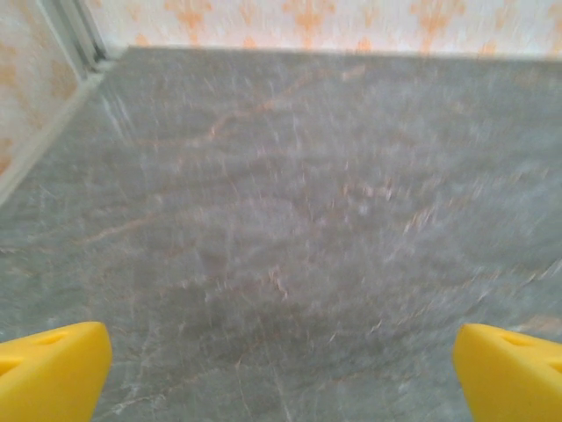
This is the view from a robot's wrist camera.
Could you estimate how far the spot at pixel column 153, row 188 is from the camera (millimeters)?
275 millimeters.
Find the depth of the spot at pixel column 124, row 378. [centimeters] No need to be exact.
19 centimeters.
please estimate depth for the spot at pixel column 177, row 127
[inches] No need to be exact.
13 inches.
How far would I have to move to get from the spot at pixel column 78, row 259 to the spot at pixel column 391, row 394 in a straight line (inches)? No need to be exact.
8 inches.
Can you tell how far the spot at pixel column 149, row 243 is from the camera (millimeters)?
242 millimeters.
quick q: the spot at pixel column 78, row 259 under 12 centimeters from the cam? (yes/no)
No.
